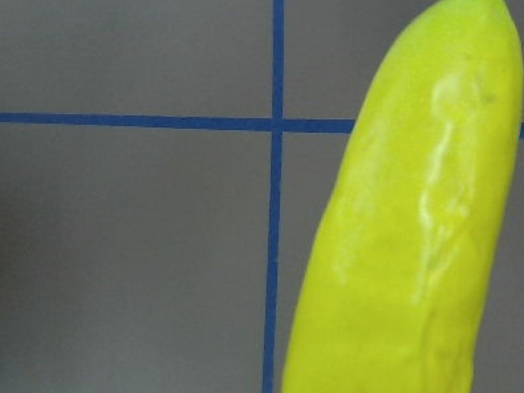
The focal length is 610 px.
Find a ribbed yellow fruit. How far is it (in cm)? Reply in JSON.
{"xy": [377, 383], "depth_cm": 12.1}
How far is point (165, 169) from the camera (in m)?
0.533
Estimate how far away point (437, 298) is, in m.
0.122
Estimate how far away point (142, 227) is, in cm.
54.9
